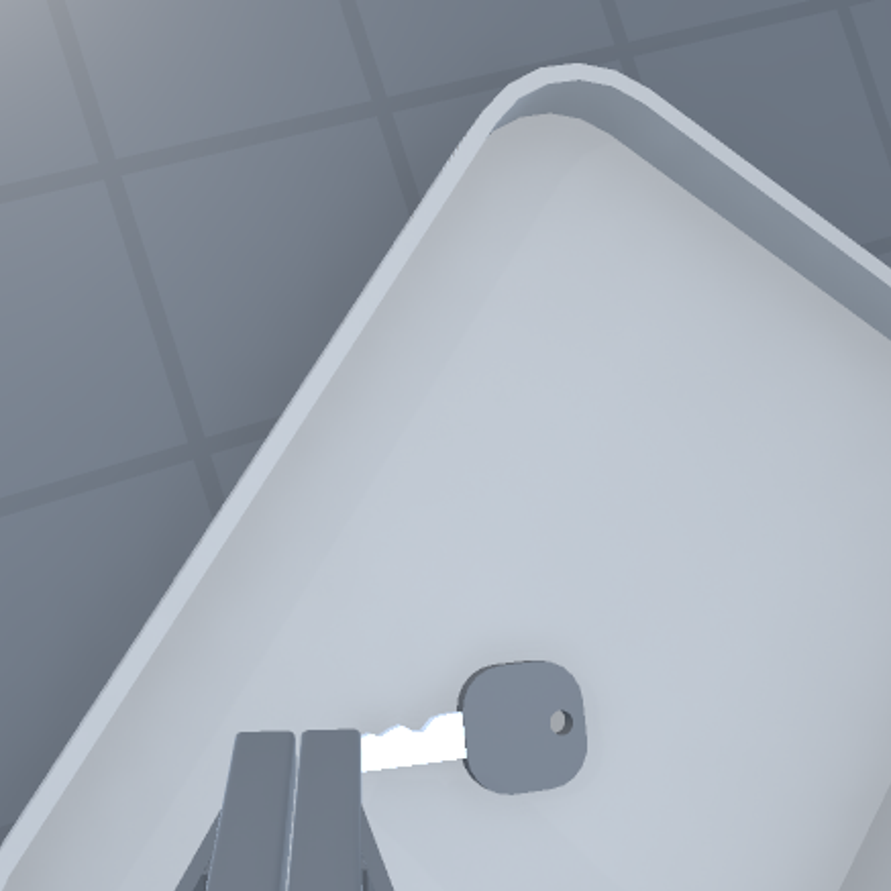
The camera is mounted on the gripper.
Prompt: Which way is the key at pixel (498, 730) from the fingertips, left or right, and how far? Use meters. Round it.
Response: Right: 0.03 meters.

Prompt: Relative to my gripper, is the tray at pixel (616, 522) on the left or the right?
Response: Right.

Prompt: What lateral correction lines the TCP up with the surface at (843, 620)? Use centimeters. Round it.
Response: Right: 9 centimeters.

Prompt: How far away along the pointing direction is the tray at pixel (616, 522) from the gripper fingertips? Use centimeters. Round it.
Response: 4 centimeters.

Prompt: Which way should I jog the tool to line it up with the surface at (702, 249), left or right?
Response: Right.

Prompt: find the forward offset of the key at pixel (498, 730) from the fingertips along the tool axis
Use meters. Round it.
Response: 0.02 meters.

